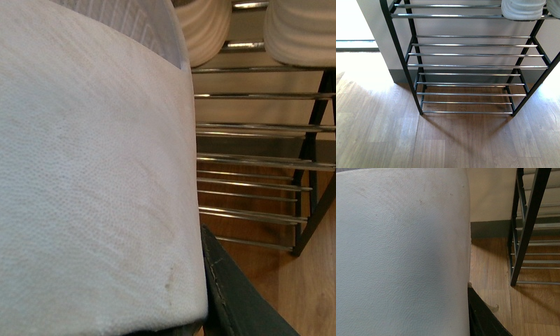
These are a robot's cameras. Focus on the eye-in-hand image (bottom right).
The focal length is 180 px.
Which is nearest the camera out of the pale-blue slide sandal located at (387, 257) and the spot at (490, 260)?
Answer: pale-blue slide sandal located at (387, 257)
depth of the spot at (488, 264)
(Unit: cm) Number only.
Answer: 68.8
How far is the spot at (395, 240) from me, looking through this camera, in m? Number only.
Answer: 0.063
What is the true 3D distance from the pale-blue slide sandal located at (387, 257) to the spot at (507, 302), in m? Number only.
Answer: 0.610
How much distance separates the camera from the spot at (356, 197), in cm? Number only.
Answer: 6.6
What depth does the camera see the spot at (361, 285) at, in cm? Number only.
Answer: 6.1
